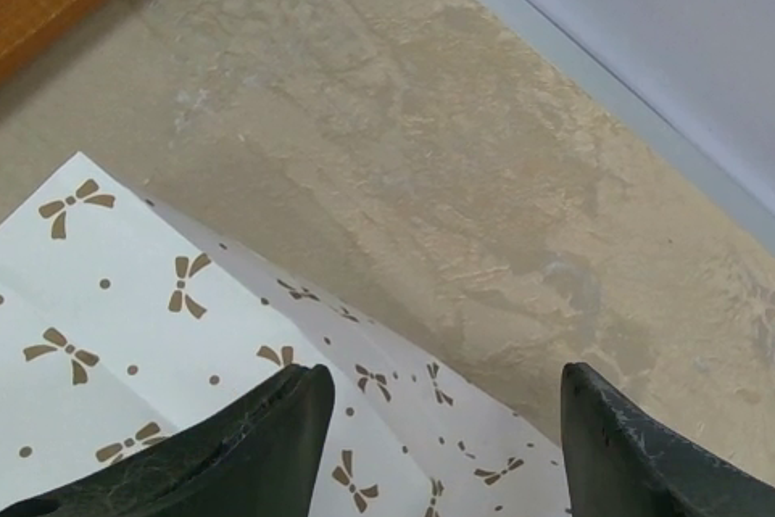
The paper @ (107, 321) appears at a camera distance of 18 cm.
To line up with the paper, the gripper must shift left.
